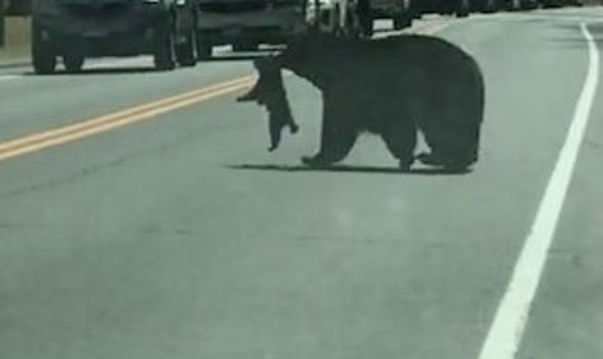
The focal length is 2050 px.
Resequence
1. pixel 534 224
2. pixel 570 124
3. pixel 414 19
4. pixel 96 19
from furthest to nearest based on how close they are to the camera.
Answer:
pixel 414 19, pixel 96 19, pixel 570 124, pixel 534 224

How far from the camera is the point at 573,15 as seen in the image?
229ft

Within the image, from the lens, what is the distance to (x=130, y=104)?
2300cm

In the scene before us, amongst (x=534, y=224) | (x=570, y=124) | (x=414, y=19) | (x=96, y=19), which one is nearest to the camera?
(x=534, y=224)

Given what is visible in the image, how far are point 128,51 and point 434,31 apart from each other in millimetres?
17460

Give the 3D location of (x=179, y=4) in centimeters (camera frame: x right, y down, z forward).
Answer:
(-185, -264, 3097)

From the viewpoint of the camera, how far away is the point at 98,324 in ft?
32.3

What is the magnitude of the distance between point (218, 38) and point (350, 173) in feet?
61.5

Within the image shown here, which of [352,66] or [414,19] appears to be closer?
[352,66]

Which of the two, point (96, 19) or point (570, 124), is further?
point (96, 19)

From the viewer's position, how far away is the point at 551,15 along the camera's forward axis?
6902cm

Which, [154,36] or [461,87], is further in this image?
[154,36]

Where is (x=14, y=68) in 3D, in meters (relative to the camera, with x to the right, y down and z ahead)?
(-4.48, -1.73, 31.95)

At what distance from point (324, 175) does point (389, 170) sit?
72 centimetres

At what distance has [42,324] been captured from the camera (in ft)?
32.1

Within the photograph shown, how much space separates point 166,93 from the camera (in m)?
24.9

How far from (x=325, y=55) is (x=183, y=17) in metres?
15.5

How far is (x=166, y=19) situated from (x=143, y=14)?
1.44 feet

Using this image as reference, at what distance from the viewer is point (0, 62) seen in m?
33.9

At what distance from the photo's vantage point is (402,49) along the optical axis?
15880 mm

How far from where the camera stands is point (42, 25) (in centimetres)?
2966

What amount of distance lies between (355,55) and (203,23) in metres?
18.9

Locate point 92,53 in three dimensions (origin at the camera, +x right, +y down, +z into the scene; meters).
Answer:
(-3.11, -1.88, 30.51)
